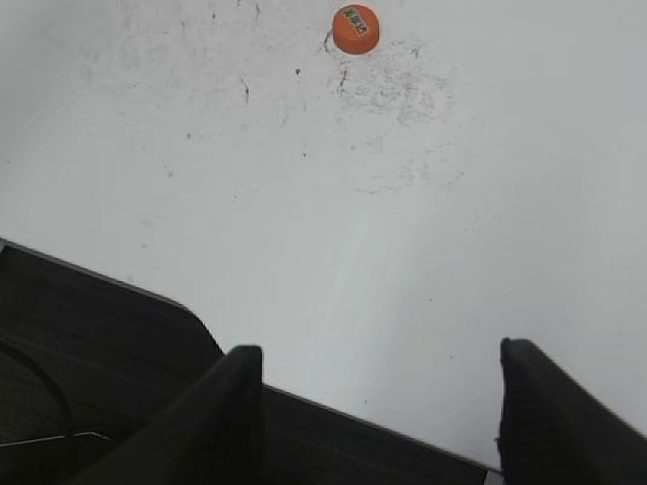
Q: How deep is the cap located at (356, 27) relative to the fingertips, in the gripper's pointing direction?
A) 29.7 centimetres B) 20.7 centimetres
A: A
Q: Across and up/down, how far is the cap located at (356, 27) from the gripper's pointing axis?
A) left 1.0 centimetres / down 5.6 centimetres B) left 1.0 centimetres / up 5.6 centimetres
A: B
